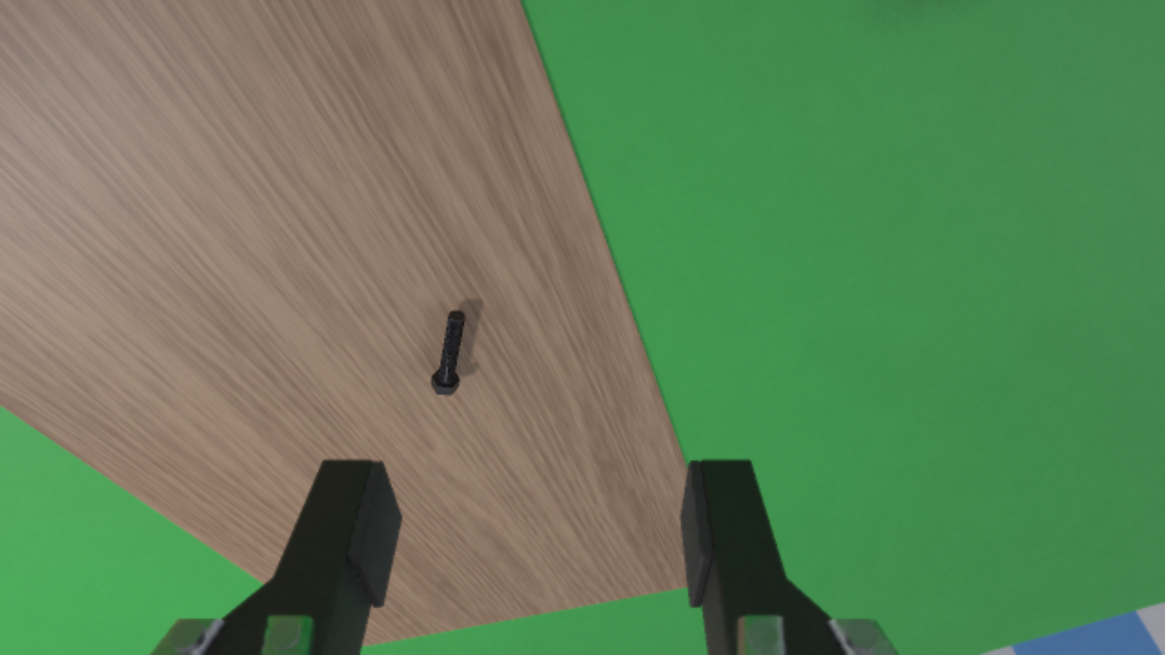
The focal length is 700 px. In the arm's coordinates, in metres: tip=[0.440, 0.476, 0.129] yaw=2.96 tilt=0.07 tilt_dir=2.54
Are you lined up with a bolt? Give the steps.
Bolt: at (450, 355)
Going straight down, the gripper lands at: (534, 195)
Error right in the image ≈ -0.034 m
Error up in the image ≈ -0.062 m
Image right, in the arm's axes = (cos(yaw), sin(yaw)) = (cos(2.96), sin(2.96)) = (-0.984, 0.181)
Image up, in the arm's axes = (-sin(yaw), cos(yaw)) = (-0.181, -0.984)
Move = error right × image right + error up × image up = -0.034 × (-0.984, 0.181) + (-0.062) × (-0.181, -0.984) = (0.045, 0.055) m
Goal = tip + move = (0.440, 0.476) + (0.045, 0.055) = (0.485, 0.531) m
Length of the move = √(0.045² + 0.055²) = 0.071 m
Lined up (within 0.02 m)? 0.071 ≥ 0.02, so no
